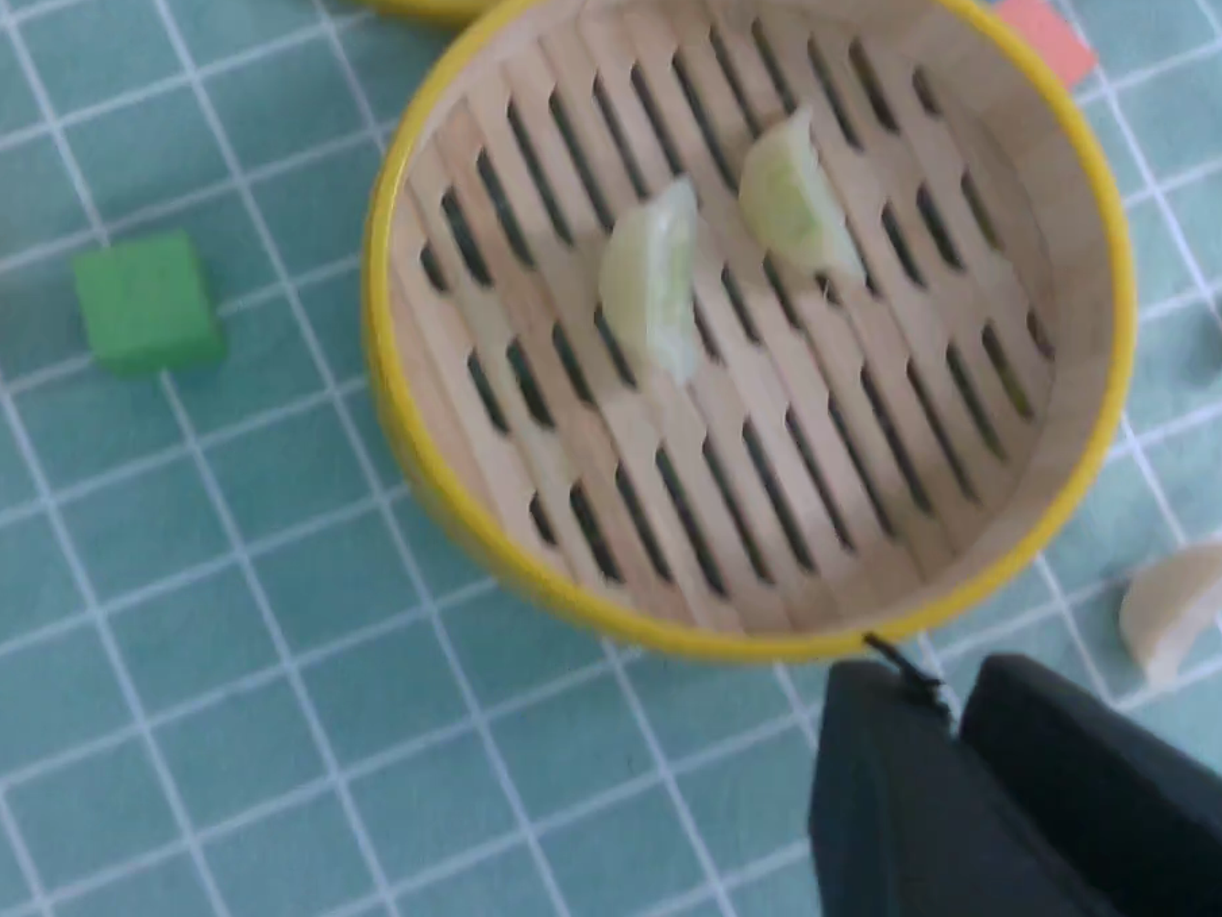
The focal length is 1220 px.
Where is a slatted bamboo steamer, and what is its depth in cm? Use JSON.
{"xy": [378, 336], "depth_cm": 32.7}
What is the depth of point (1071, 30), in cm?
38.1
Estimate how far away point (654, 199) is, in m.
0.361
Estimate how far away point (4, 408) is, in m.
0.375
